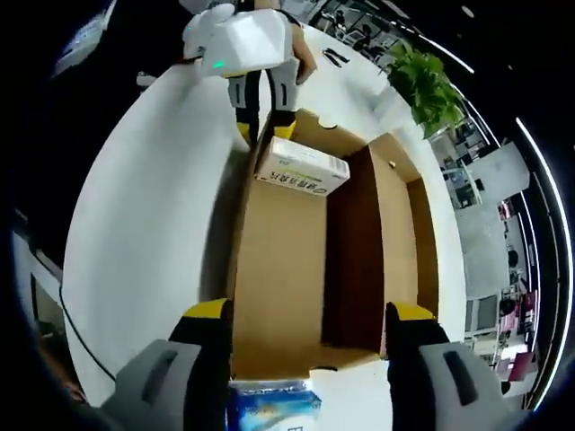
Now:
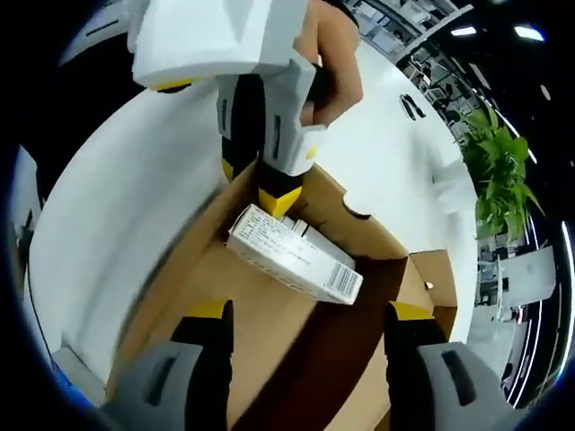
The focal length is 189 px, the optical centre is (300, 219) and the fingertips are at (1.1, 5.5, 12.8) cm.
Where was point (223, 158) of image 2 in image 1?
[238, 122]
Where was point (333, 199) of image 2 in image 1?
[313, 123]
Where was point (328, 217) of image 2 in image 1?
[312, 136]
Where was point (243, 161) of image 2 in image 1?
[254, 119]
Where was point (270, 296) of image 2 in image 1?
[296, 201]
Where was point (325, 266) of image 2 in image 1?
[324, 158]
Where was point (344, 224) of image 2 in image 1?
[323, 137]
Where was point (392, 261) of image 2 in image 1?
[360, 151]
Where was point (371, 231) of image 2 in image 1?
[341, 135]
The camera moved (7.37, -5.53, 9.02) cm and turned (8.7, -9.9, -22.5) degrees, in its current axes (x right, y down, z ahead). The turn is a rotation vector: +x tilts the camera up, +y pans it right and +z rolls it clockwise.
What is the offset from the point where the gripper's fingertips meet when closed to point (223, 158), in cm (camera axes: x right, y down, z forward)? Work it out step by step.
Match in image 1: (238, 122)
Lens distortion: large, but it has little effect on this depth
Corrected for the turn = (238, 122) rotated by (-8.7, 9.9, 22.5) degrees = (307, 149)
Parallax in x = 307 - 223 = 84 px
Pixels from centre = 307 - 300 = 7 px
Depth = (focal length * move right - pixels from centre * move ahead) / parallax = (189 * 7.37 - 7 * 9.02) / 84 = (1392.93 - 63.14) / 84 = 1329.79 / 84 = 15.8 cm
Right of the camera: about -7.1 cm
Down from the camera: about -5.6 cm
From the fingertips = (right, down, depth) - fingertips = (-7.1, -5.6, 15.8) - (1.1, 5.5, 12.8) = (-8.2, -11.1, 3.0) cm
If I closed now, would that point be between the fingertips? no
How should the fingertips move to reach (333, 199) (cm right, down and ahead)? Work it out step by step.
Match in image 1: (313, 123)
Lens distortion: too large to triangulate
Depth: about 15.0 cm
Right of the camera = (x - centre x) * depth / focal length = (333 - 300) * 15.0 / 189 = 2.6 cm
Down from the camera = (y - centre y) * depth / focal length = (199 - 219) * 15.0 / 189 = -1.6 cm
From the fingertips = (right, down, depth) - fingertips = (2.6, -1.6, 15.0) - (1.1, 5.5, 12.8) = (1.5, -7.1, 2.2) cm
If I closed now, would that point be between the fingertips? no
